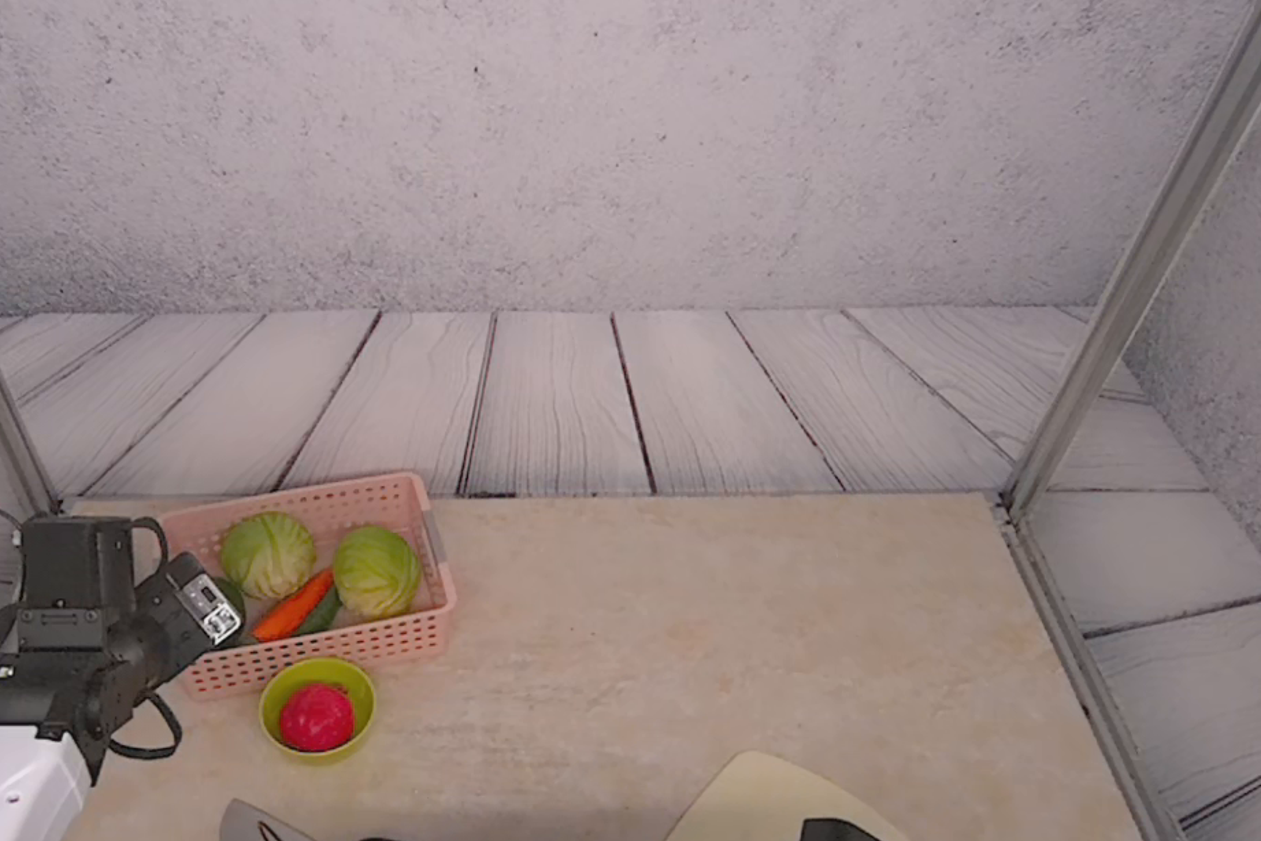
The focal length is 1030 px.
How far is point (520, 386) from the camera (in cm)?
114.9
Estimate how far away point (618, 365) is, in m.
1.130
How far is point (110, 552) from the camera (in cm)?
62.0
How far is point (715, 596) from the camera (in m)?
1.151
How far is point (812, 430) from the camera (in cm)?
120.0
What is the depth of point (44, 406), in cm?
116.7
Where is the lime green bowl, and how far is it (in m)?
(282, 682), 1.009 m
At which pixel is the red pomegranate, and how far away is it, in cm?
(318, 717), 96.7 cm
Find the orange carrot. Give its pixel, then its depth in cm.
(296, 604), 111.1 cm
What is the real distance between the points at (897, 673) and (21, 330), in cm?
98.8
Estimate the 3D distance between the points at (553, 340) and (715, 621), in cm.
35.1
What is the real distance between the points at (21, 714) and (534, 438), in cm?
77.5
